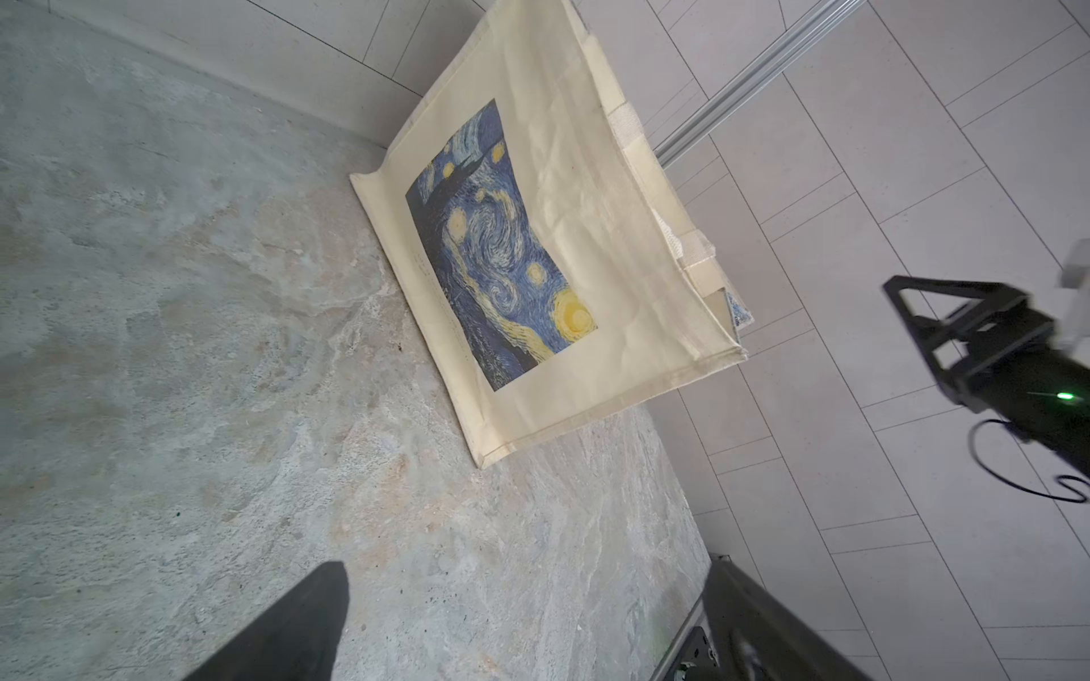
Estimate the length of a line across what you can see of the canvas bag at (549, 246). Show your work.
Real size ≈ 32.5 cm
Edge pixels: (462, 47), (621, 409)
Size in pixels = √((621 − 462)² + (409 − 47)²) = 395 px
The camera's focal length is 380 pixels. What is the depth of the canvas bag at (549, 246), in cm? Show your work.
Distance = focal length × real size / size in pixels = 380 × 32.5 / 395 = 31.3 cm
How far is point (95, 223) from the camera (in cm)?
26.8
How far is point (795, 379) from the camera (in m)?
0.649
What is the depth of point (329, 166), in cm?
43.6
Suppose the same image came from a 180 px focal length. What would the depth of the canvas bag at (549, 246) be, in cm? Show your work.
Distance = focal length × real size / size in pixels = 180 × 32.5 / 395 = 14.8 cm
